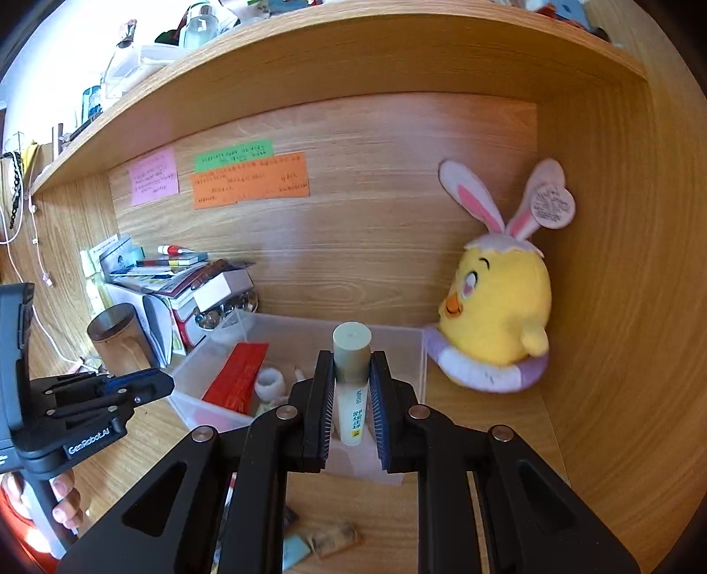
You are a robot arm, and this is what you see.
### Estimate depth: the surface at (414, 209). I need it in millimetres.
Around 343 mm.

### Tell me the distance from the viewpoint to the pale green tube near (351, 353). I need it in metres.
Around 0.108 m.

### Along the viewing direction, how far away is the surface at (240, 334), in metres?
Around 0.363 m.

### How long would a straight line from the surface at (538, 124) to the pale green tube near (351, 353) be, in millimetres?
Around 369 mm.

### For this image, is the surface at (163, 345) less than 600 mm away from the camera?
Yes.

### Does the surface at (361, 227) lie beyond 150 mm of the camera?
Yes.

